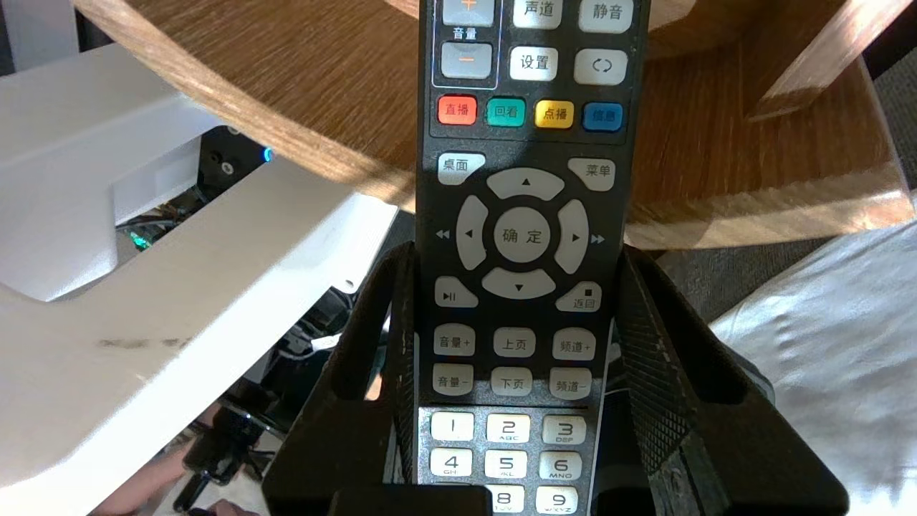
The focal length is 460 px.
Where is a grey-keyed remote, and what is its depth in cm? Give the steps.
Position in the image: (523, 143)
Edges: (415, 250), (617, 259)
Apparent span = √((617 - 415)² + (259 - 250)²) = 202 px
Real span ≈ 4.5 cm
Distance = focal length · real span / apparent span = 460 · 4.5 / 202 = 10.2 cm
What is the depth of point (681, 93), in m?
0.176
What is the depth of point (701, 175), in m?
0.141
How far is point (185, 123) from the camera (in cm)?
27.2
